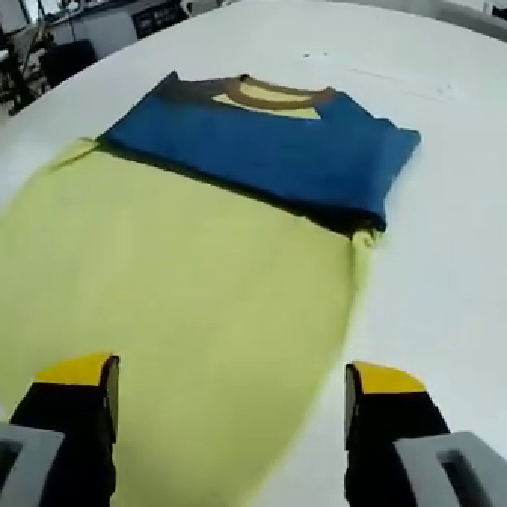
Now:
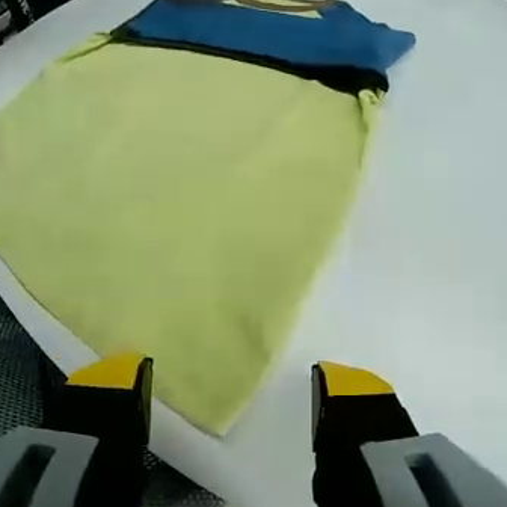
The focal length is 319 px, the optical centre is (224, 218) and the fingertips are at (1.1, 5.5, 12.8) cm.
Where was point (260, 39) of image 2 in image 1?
[249, 158]
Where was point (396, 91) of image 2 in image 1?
[394, 225]
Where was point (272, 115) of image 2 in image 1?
[257, 262]
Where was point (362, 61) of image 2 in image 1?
[358, 197]
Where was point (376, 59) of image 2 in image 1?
[373, 194]
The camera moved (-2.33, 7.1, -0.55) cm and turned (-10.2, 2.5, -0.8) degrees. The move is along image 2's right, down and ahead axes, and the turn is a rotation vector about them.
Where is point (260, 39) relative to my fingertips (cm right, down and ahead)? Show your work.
Same point in image 1: (249, 158)
Lens distortion: too large to triangulate
Depth by eye ≈ 27.0 cm
Right of the camera ≈ 3.4 cm
Down from the camera ≈ -17.1 cm
From the fingertips = (right, down, depth) − fingertips = (3.4, -17.1, 27.0) − (1.1, 5.5, 12.8) = (2.3, -22.6, 14.2) cm
Is that point where the fingertips would close? no
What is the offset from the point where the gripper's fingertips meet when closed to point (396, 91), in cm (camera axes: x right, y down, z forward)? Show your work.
Same point in image 1: (394, 225)
Lens distortion: too large to triangulate
Depth by eye ≈ 22.1 cm
Right of the camera ≈ 14.1 cm
Down from the camera ≈ -10.5 cm
From the fingertips = (right, down, depth) − fingertips = (14.1, -10.5, 22.1) − (1.1, 5.5, 12.8) = (13.0, -16.0, 9.3) cm
Is that point where the fingertips would close? no
